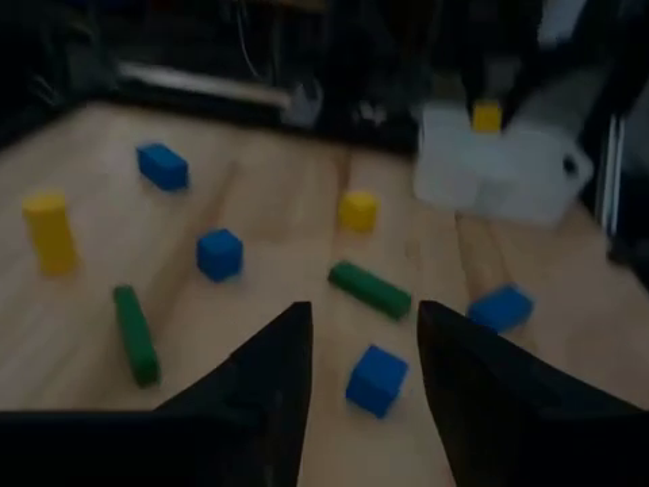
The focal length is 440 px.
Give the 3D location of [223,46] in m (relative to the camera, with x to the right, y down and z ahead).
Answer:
(-0.737, -1.442, 3.213)

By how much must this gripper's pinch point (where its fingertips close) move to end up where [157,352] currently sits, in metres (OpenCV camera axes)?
(-0.127, 0.056, 0.195)

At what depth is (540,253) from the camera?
1.582ft

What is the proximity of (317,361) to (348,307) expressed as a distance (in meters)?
0.065

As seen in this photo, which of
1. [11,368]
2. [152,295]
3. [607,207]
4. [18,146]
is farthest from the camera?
[607,207]

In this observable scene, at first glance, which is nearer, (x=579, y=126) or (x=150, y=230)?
(x=150, y=230)

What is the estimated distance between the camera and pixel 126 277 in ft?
1.178

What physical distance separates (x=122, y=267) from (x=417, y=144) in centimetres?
44.1

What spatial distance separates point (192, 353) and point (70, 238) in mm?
144

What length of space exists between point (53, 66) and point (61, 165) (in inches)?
78.70

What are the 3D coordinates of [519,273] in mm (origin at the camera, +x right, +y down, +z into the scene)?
(200, 31, 445)

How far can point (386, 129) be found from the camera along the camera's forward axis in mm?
666

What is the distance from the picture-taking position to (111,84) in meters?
0.671

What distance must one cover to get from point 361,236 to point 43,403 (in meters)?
0.305

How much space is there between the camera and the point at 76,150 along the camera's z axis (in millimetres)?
521

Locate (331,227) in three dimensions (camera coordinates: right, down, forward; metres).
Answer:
(0.008, -0.016, 0.463)

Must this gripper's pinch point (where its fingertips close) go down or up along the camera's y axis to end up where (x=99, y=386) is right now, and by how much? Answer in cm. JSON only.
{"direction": "down", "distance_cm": 7.1}

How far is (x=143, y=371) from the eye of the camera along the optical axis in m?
0.273

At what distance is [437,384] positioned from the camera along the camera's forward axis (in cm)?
8.9

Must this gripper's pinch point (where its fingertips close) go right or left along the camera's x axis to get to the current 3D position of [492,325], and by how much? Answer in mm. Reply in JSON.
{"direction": "right", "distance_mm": 130}

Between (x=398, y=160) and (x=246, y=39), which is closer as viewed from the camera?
(x=398, y=160)

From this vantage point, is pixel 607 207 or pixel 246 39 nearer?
pixel 607 207

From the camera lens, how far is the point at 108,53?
10.229ft

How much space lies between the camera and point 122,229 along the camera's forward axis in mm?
410

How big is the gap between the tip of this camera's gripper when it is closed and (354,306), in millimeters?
263

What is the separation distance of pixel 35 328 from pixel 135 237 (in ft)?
0.398

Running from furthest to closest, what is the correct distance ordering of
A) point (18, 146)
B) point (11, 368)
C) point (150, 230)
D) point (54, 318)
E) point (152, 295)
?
point (18, 146)
point (150, 230)
point (152, 295)
point (54, 318)
point (11, 368)
